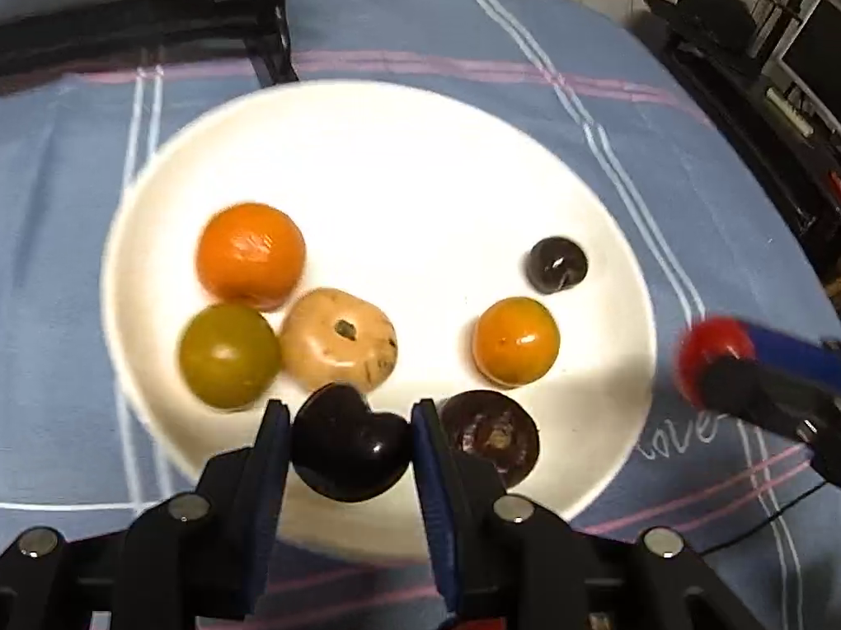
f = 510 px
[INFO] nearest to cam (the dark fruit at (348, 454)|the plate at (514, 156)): The dark fruit
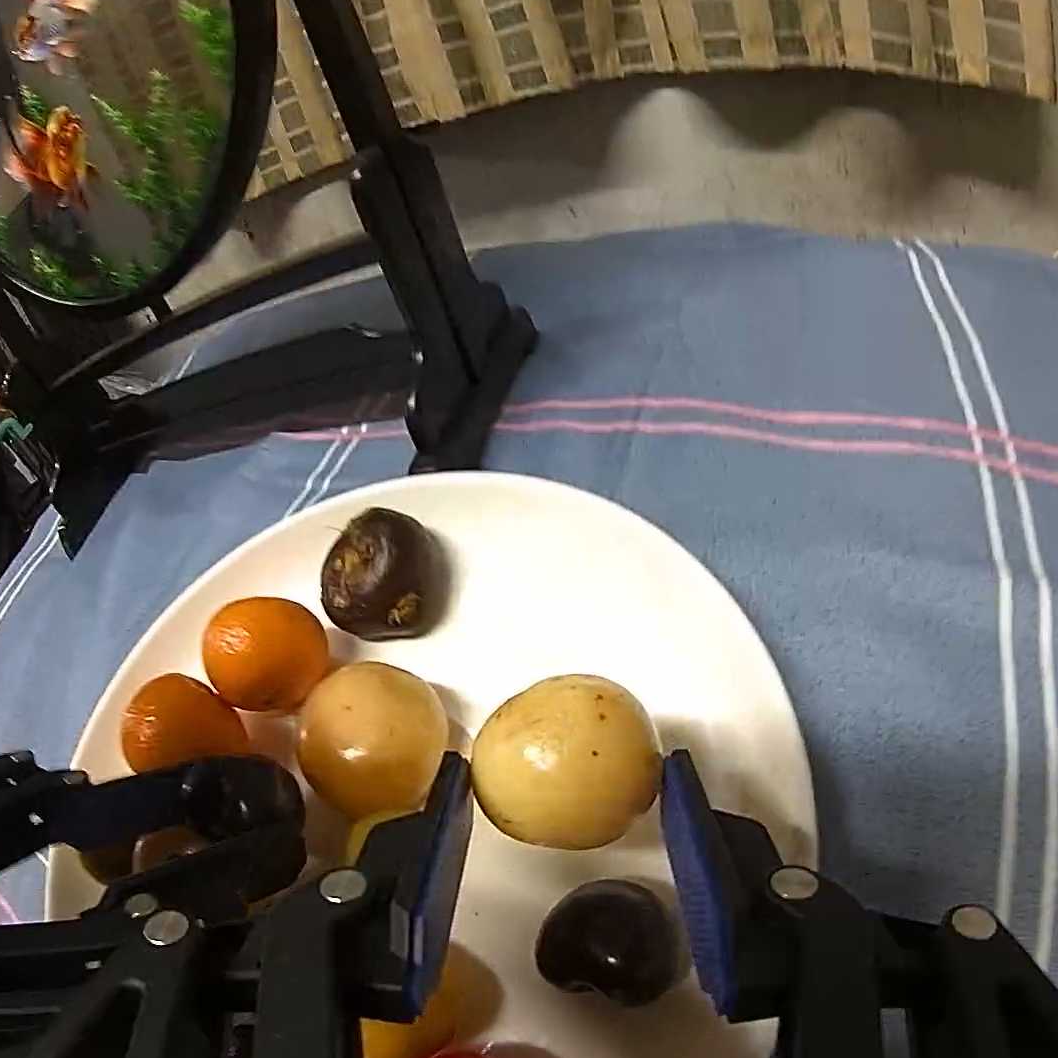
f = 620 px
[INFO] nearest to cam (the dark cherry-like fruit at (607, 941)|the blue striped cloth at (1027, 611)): The dark cherry-like fruit
